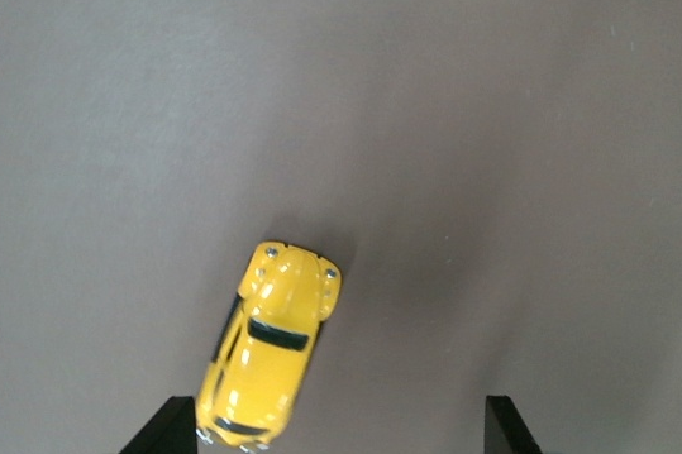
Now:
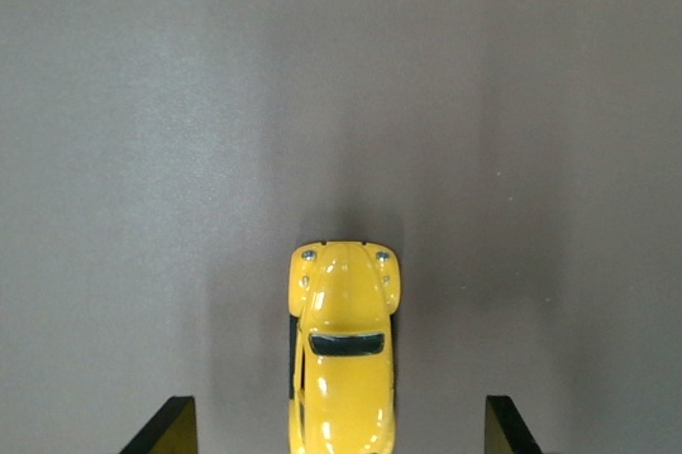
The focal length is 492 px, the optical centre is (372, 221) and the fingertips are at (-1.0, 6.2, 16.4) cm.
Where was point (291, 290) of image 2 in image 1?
[247, 275]
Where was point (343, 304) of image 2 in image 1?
[285, 301]
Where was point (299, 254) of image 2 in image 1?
[263, 249]
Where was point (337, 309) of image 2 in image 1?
[279, 304]
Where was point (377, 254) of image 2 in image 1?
[326, 270]
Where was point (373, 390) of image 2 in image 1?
[285, 378]
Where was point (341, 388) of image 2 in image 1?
[259, 368]
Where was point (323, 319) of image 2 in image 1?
[265, 308]
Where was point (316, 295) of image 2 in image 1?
[266, 286]
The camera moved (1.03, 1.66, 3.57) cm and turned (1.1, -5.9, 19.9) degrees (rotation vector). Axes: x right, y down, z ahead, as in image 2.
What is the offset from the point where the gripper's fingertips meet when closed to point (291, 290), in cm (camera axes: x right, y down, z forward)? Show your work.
In image 1: (247, 275)
Lens distortion: small
Without the rotation = (247, 275) rotated by (-1.1, 5.9, -19.9) degrees = (325, 313)
Disparity in x = 325 - 291 = 34 px
Pixels from centre = 325 - 372 = -47 px
Depth = (focal length * move right - pixels from centre * move ahead) / disparity = (492 * 1.03 - (-47) * 3.57) / 34 = (506.76 - (-167.79)) / 34 = 674.55 / 34 = 19.8 cm
Right of the camera = (x - centre x) * depth / focal length = (291 - 372) * 19.8 / 492 = -3.3 cm
Down from the camera = (y - centre y) * depth / focal length = (290 - 221) * 19.8 / 492 = 2.8 cm
From the fingertips = (right, down, depth) - fingertips = (-3.3, 2.8, 19.8) - (-1.0, 6.2, 16.4) = (-2.3, -3.4, 3.4) cm
Is that point where the fingertips would close? no
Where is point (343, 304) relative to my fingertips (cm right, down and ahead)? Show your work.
In image 1: (285, 301)
Lens distortion: small
Without the rotation = (285, 301) rotated by (-1.1, 5.9, -19.9) degrees = (369, 326)
Disparity in x = 369 - 343 = 26 px
Pixels from centre = 369 - 372 = -3 px
Depth = (focal length * move right - pixels from centre * move ahead) / disparity = (492 * 1.03 - (-3) * 3.57) / 26 = (506.76 - (-10.71)) / 26 = 517.47 / 26 = 19.9 cm
Right of the camera = (x - centre x) * depth / focal length = (343 - 372) * 19.9 / 492 = -1.2 cm
Down from the camera = (y - centre y) * depth / focal length = (304 - 221) * 19.9 / 492 = 3.4 cm
From the fingertips = (right, down, depth) - fingertips = (-1.2, 3.4, 19.9) - (-1.0, 6.2, 16.4) = (-0.2, -2.8, 3.5) cm
Is that point where the fingertips would close? no
